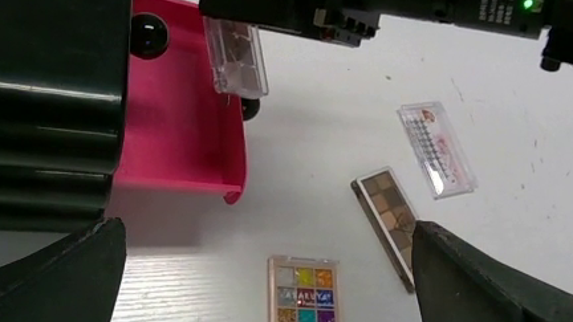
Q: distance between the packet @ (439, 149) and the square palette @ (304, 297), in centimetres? 26.8 centimetres
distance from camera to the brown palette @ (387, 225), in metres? 0.543 metres
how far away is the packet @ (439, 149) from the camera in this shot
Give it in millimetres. 627 millimetres
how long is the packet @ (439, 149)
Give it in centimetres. 11.9 centimetres
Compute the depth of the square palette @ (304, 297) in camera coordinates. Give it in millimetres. 474 millimetres
